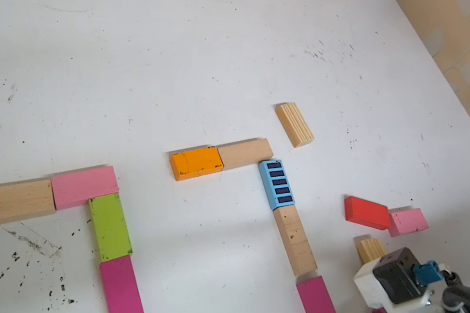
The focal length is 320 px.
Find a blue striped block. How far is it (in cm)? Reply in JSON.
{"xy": [276, 185], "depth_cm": 40.2}
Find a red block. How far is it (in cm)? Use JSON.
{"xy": [366, 212], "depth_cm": 42.7}
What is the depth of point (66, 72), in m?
0.38
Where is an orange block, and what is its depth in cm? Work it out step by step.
Location: (196, 163)
Endpoints: (172, 168), (220, 157)
Size in the image = sqrt((220 - 172)^2 + (168 - 157)^2) = 49 px
Real size ≈ 5.8 cm
Depth = focal length * real size / size in the image = 320 * 5.8 / 49 = 37.9 cm
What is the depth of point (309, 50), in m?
0.56
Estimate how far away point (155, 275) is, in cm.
32.0
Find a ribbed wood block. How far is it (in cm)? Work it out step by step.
Location: (295, 123)
Endpoints: (283, 103), (305, 144)
Size in the image = sqrt((305 - 283)^2 + (144 - 103)^2) = 47 px
Real size ≈ 6.4 cm
Depth = focal length * real size / size in the image = 320 * 6.4 / 47 = 43.6 cm
